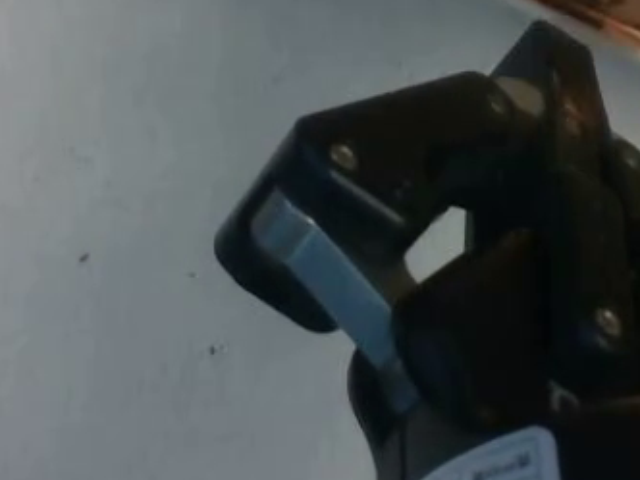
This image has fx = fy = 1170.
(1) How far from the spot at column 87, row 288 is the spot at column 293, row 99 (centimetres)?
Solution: Around 9.9 cm, point to point.
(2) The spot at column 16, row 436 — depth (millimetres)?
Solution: The depth is 435 mm.
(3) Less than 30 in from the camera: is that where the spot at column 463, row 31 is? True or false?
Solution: True
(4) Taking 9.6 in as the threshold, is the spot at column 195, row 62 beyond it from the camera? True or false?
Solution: True
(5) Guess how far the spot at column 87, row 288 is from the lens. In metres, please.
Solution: Roughly 0.416 m.
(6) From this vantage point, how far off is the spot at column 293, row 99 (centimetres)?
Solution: Maybe 39.9 cm.
